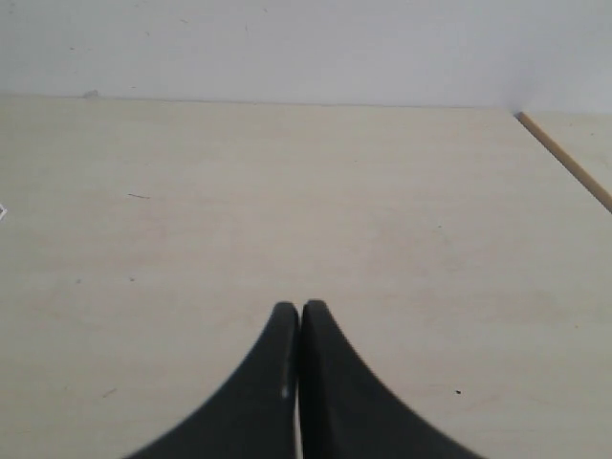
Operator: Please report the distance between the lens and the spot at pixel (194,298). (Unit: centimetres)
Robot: 36.1
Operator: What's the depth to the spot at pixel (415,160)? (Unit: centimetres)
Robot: 56.3
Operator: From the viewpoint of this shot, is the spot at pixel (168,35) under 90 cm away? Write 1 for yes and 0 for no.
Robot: 1
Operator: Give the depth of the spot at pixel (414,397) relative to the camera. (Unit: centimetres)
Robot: 30.4
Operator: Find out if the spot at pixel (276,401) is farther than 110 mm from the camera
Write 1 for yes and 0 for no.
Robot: 0
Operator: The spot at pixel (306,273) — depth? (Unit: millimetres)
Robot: 391
